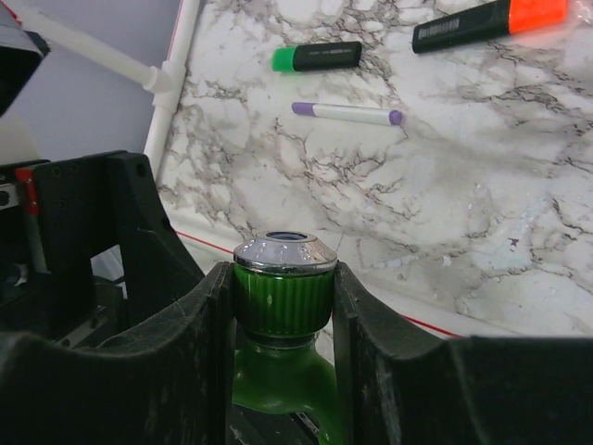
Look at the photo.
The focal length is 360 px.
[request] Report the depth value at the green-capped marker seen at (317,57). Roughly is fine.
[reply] 0.36 m
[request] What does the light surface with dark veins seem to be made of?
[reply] It looks like marble or a marble-patterned material.
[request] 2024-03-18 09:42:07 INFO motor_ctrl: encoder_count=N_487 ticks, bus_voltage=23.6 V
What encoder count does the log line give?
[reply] N_487 ticks
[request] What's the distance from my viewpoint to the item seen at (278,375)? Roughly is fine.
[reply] 0.12 m
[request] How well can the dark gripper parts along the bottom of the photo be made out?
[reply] They are very dark, so little detail can be seen on them.
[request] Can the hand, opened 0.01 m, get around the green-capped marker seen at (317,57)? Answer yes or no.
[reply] no
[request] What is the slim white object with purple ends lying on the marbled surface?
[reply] A pen or marker
